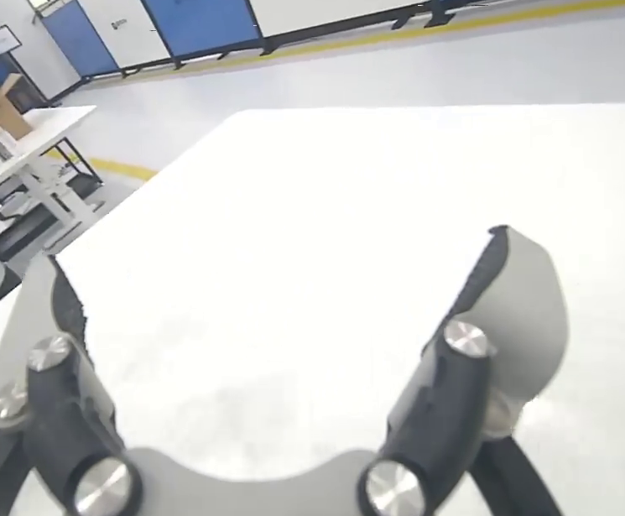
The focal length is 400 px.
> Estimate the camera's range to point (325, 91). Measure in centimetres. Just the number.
201.2
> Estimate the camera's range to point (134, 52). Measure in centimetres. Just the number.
352.5
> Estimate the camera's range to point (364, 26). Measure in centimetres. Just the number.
243.6
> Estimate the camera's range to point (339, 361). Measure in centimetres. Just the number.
28.0
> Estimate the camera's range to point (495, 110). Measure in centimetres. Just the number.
41.9
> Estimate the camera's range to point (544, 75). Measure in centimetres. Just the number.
155.3
